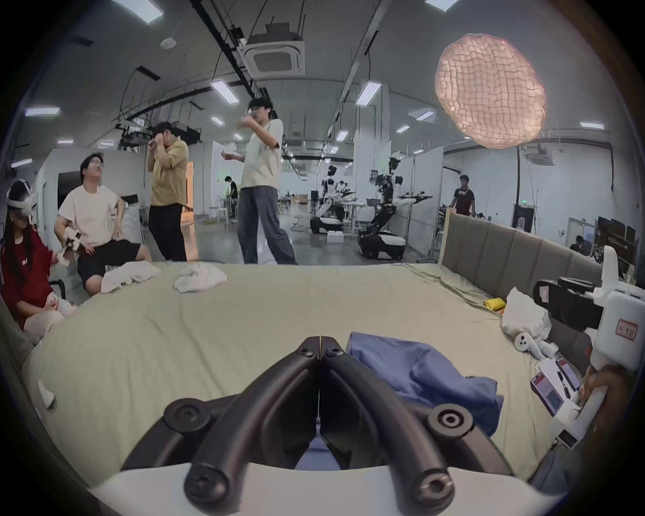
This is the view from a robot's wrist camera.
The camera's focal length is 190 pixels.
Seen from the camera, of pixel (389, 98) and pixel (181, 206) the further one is pixel (389, 98).
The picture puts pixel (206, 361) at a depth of 35.6 cm.
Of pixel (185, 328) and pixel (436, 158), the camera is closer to pixel (185, 328).
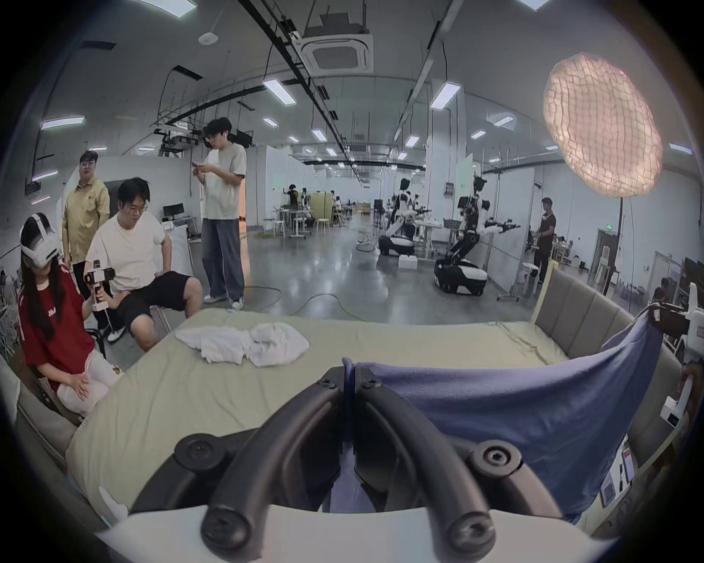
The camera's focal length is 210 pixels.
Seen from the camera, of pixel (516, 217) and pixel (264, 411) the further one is pixel (516, 217).
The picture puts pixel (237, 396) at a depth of 51.5 cm.
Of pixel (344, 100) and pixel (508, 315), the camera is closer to pixel (508, 315).
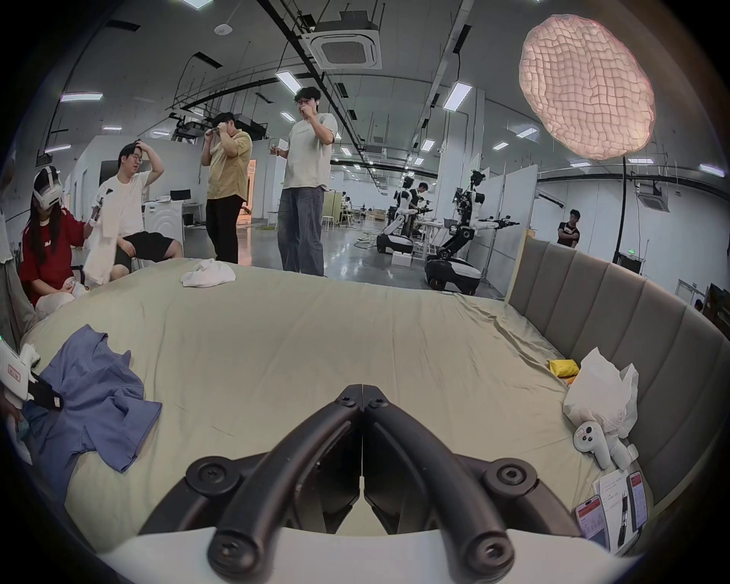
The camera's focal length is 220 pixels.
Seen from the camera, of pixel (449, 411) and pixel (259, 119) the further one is pixel (259, 119).
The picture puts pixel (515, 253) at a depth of 223.3 cm.
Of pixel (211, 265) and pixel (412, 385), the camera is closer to pixel (412, 385).
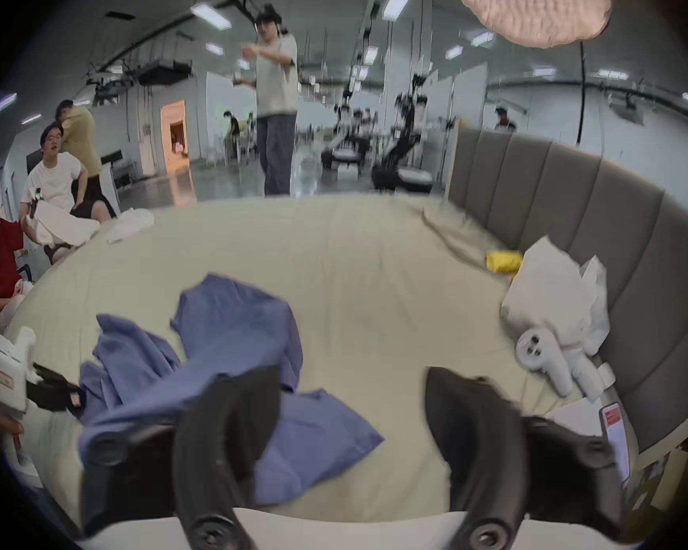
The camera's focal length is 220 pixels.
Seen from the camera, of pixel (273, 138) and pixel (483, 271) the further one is pixel (273, 138).
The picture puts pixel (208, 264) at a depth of 45.4 cm.
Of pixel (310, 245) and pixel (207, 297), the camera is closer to pixel (207, 297).
